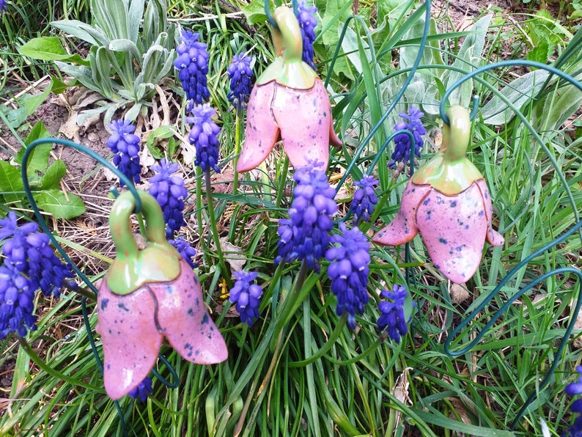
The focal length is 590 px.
Depth estimate for the hanging ceramic ornament seen at <149, 303>, please. Answer in m. Number only.
0.227
How far away does the grape hyacinth flower seen at <350, 271> sit from the point where this was shot? Answer in m. Number only.
0.248
What is the depth value of the speckled pink petal seen at <127, 338>? Answer in m. Number only.
0.232
Where along the depth axis is the green glazed flower top seen at <130, 252>, counting from the camera? Answer in m. Number only.
0.226
Is the flower bud cluster seen at <169, 194> less than 0.22 m out from the lens? (yes/no)
No.
Estimate the true distance between the speckled pink petal seen at <127, 338> and the green glazed flower top seen at <130, 252>. Answer in m. Number only.
0.035
